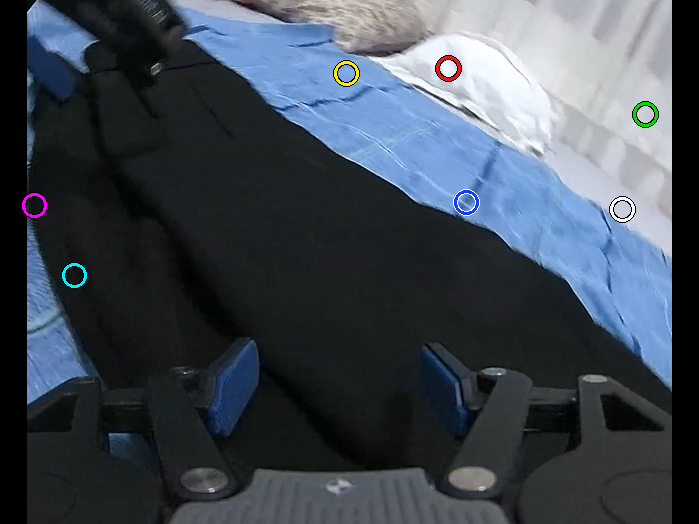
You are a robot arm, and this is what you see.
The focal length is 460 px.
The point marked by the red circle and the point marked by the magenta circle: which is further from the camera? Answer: point marked by the red circle
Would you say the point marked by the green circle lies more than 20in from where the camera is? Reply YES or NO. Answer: YES
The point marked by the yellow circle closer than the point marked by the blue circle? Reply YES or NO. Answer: NO
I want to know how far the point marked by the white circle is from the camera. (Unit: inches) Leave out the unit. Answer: 40.2
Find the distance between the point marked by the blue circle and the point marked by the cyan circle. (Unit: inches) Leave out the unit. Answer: 15.4
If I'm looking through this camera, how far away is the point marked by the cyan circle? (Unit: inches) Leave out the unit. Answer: 6.0
